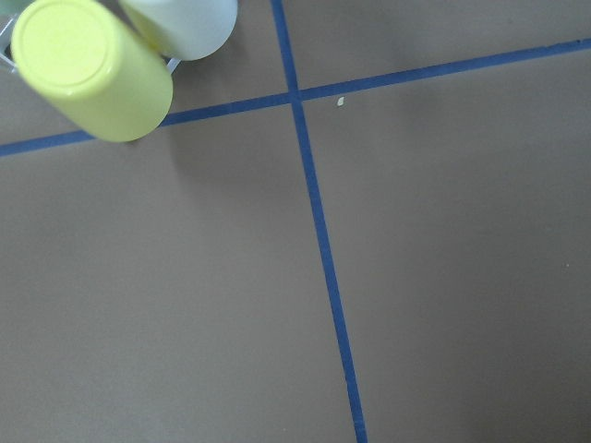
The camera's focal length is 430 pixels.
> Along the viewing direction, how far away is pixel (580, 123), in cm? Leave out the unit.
39.1
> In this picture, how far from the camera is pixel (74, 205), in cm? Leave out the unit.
37.7
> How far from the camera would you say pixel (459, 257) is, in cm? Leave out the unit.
39.1
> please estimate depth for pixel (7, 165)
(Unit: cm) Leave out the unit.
37.4
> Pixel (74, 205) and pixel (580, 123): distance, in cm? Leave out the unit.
46.1
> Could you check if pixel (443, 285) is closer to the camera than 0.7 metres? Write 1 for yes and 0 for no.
1
